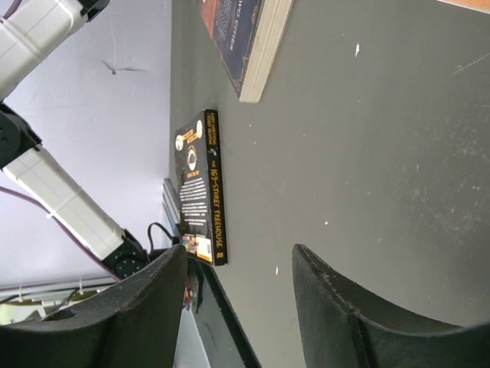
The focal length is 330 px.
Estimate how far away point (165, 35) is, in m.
0.72
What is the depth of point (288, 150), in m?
0.26
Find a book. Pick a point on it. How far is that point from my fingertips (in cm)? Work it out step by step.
Where the fingertips would meet: pixel (239, 251), depth: about 14.9 cm
Book: pixel (198, 154), depth: about 44.6 cm
Ahead = object depth - fingertip depth = 44.6 - 14.9 = 29.7 cm
Right of the fingertips: about -6.3 cm
Down from the fingertips: about -8.9 cm
Total distance = sqrt(ahead^2 + right^2 + down^2) = sqrt(29.7^2 + (-6.3)^2 + (-8.9)^2) = 31.6 cm
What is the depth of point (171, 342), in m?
0.12
